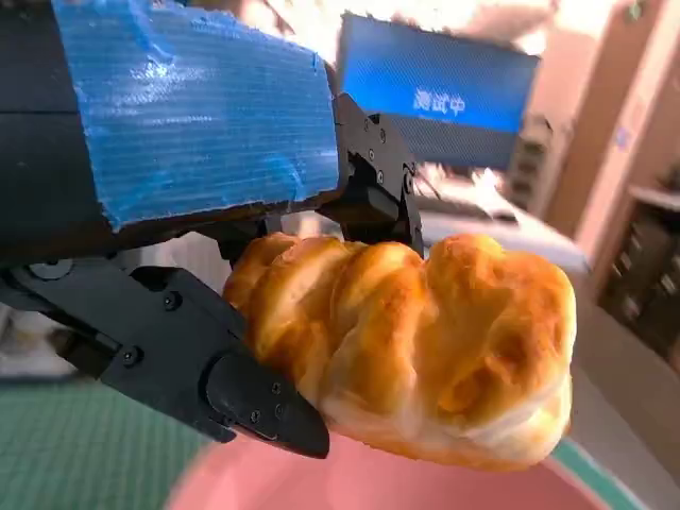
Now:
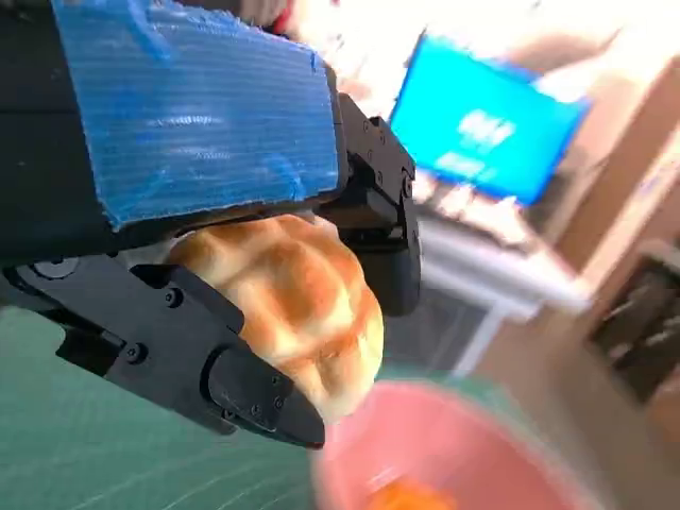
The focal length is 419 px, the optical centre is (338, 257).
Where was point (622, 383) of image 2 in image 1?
[645, 335]
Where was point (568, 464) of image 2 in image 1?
[610, 434]
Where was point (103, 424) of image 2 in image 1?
out of view
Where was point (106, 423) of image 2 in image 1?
out of view
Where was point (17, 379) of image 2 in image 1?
out of view
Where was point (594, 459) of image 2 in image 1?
[636, 422]
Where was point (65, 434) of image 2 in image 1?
out of view
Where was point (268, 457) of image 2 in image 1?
out of view
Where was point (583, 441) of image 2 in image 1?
[620, 405]
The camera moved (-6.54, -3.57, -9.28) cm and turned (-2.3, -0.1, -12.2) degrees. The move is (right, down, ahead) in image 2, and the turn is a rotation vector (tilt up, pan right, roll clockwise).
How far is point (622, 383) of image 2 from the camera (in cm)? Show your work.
Match in image 1: (645, 335)
Lens distortion: small
Corrected for the turn = (645, 335) rotated by (2.3, 0.1, 12.2) degrees = (622, 380)
Disparity in y = 380 - 383 = -3 px, too small to triangulate
Depth by eye ≈ 260.2 cm
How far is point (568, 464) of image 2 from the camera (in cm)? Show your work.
Match in image 1: (610, 434)
Lens distortion: small
Corrected for the turn = (610, 434) rotated by (2.3, 0.1, 12.2) degrees = (565, 467)
Disparity in x = 565 - 568 = -3 px, too small to triangulate
Depth by eye ≈ 171.3 cm
